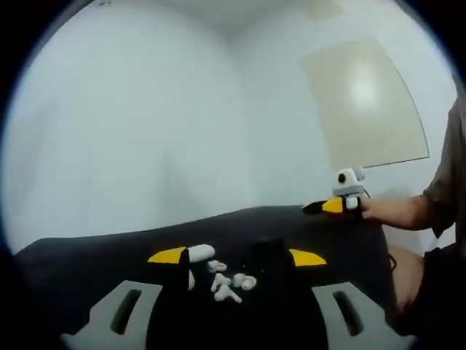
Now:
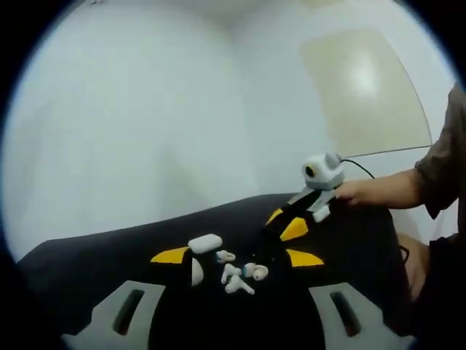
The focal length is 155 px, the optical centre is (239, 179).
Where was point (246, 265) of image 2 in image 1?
[235, 276]
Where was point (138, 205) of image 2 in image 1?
[135, 211]
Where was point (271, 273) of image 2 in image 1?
[260, 283]
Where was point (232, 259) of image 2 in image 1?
[223, 269]
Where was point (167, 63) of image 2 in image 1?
[170, 71]
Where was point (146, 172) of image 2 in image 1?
[145, 179]
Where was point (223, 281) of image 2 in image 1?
[212, 290]
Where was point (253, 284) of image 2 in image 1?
[241, 293]
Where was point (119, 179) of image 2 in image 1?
[117, 184]
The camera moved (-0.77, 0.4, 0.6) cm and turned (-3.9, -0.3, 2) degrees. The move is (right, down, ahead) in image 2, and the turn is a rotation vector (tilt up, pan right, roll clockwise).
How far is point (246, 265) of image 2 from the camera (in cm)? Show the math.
In image 1: (235, 276)
Lens distortion: too large to triangulate
Depth by eye: about 16.0 cm
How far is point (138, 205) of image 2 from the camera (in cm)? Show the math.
In image 1: (135, 211)
Lens distortion: too large to triangulate
Depth by eye: about 50.7 cm
